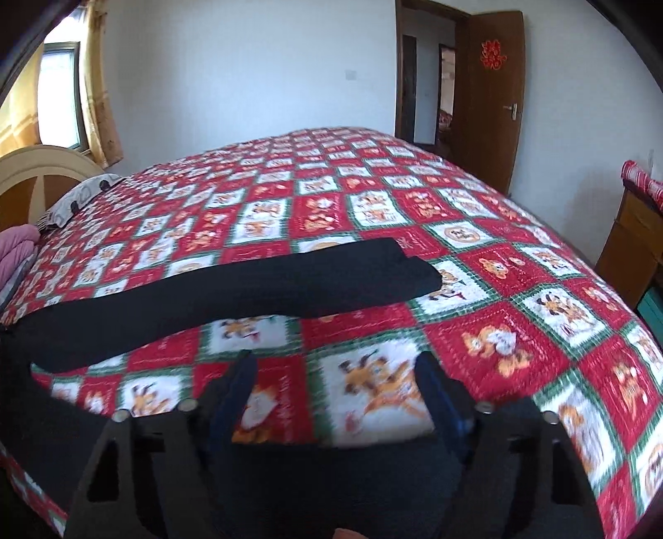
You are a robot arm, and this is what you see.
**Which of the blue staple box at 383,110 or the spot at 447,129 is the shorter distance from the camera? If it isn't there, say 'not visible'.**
not visible

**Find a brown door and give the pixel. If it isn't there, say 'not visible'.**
493,104

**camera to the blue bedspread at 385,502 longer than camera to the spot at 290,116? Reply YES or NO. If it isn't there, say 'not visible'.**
not visible

